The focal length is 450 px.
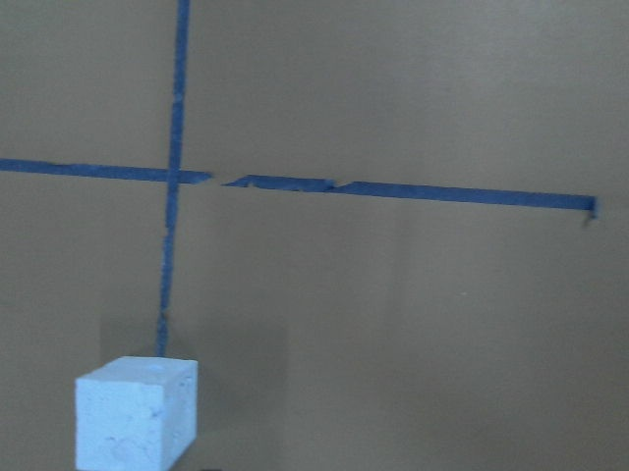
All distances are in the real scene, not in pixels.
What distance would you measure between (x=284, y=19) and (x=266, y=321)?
0.731 ft

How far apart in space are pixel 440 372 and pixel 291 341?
0.352 feet

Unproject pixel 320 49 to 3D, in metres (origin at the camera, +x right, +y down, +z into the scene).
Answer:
(0.004, -0.134, 0.330)

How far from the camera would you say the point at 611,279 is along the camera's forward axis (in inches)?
11.76

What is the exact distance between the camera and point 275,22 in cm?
33.5

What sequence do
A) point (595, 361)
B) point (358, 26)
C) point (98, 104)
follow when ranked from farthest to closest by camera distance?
1. point (98, 104)
2. point (358, 26)
3. point (595, 361)

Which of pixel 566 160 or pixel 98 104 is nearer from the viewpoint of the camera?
pixel 566 160

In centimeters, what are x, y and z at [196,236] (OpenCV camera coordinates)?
(-9.0, 0.2, 34.0)

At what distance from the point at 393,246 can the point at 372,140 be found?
7.7 cm

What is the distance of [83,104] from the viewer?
0.352 meters

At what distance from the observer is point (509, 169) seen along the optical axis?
12.18 inches

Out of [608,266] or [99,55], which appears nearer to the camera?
[608,266]

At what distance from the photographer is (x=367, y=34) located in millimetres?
326

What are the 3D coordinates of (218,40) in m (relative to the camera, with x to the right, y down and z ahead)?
(-0.073, -0.145, 0.340)

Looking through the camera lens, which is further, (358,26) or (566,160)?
(358,26)

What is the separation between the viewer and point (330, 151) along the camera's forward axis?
32.8 centimetres

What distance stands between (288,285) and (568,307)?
0.191 meters

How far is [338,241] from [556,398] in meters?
0.179

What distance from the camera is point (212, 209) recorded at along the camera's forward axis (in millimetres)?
339

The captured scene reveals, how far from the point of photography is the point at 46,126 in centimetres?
35.6

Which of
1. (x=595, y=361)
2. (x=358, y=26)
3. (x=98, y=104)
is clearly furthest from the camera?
(x=98, y=104)

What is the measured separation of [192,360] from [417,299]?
167 mm

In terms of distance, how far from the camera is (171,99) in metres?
0.343
